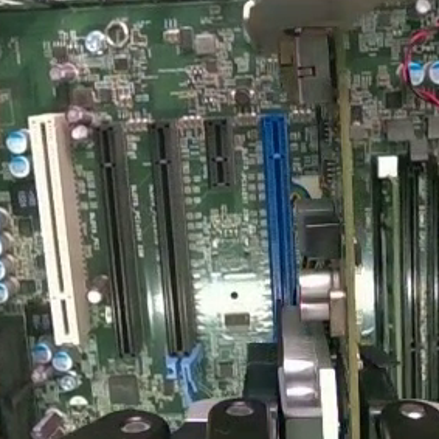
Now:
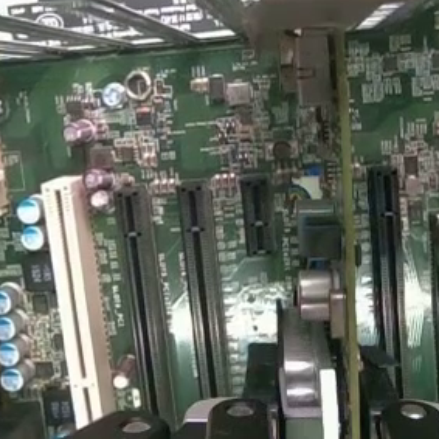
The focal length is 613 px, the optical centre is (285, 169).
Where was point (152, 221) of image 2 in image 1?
[126, 155]
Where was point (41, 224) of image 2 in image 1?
[27, 154]
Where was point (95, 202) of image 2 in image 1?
[76, 135]
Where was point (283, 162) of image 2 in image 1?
[243, 106]
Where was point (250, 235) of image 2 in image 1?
[212, 169]
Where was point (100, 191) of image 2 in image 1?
[80, 126]
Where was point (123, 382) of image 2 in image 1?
[96, 297]
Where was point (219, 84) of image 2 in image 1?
[188, 35]
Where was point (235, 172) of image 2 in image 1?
[200, 115]
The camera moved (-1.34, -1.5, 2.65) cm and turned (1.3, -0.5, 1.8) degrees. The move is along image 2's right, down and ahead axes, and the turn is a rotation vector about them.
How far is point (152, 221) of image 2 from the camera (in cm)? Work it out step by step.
Same point in image 1: (126, 155)
Lens distortion: small
Corrected for the turn = (126, 155) rotated by (-1.3, 0.5, -1.8) degrees = (132, 174)
Parallax in y = 174 - 221 = -47 px
Pixels from centre = 174 - 169 = 5 px
Depth = (focal length × move down - pixels from centre × move ahead) / parallax = (613 × (-1.5) - 5 × 2.65) / (-47) = (-919.5 - 13.25) / (-47) = -932.75 / (-47) = 19.8 cm
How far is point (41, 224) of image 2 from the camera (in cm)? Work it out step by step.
Same point in image 1: (27, 154)
Lens distortion: small
Corrected for the turn = (27, 154) rotated by (-1.3, 0.5, -1.8) degrees = (33, 176)
Parallax in y = 176 - 224 = -48 px
Pixels from centre = 176 - 169 = 7 px
Depth = (focal length × move down - pixels from centre × move ahead) / parallax = (613 × (-1.5) - 7 × 2.65) / (-48) = (-919.5 - 18.55) / (-48) = -938.05 / (-48) = 19.5 cm
